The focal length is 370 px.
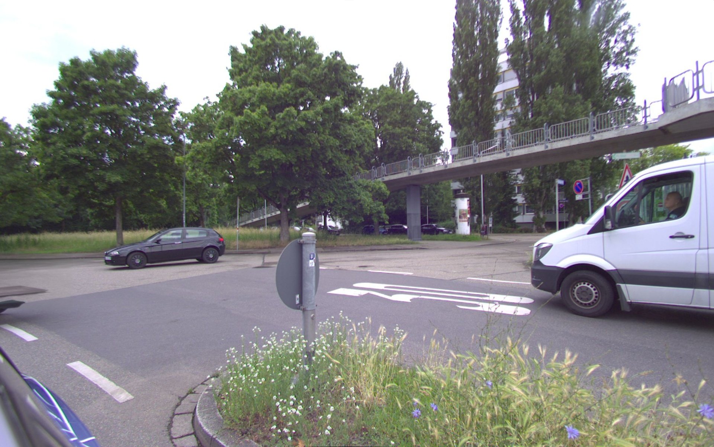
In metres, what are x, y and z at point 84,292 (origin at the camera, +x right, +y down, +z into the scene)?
(-6.06, 1.56, 8.43)

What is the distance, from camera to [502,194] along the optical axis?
2051 inches

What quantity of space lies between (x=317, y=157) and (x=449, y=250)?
363 inches

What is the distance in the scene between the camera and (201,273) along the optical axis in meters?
11.4

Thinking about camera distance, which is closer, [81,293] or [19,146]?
[81,293]

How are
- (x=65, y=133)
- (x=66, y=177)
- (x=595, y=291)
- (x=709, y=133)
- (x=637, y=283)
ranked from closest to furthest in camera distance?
1. (x=637, y=283)
2. (x=595, y=291)
3. (x=709, y=133)
4. (x=65, y=133)
5. (x=66, y=177)

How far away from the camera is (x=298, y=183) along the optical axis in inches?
892

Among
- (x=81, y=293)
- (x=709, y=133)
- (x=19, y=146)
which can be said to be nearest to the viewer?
(x=81, y=293)

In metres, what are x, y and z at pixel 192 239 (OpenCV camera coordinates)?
(-6.12, 0.63, 14.28)

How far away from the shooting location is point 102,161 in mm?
22348

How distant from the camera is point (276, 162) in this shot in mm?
20493

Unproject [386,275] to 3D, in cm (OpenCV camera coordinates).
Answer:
(98, 144, 1039)

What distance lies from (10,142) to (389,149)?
28432mm

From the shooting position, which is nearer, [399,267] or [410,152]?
[399,267]

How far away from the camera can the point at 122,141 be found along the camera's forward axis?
85.3ft

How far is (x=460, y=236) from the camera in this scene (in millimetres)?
32309

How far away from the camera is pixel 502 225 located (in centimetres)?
5149

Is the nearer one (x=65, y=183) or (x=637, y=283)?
(x=637, y=283)

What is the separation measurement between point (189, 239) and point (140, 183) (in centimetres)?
1184

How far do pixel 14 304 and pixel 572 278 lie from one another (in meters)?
9.43

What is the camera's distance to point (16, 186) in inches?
1043

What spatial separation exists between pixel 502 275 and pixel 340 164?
13.1m

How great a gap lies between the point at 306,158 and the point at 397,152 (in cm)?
2157
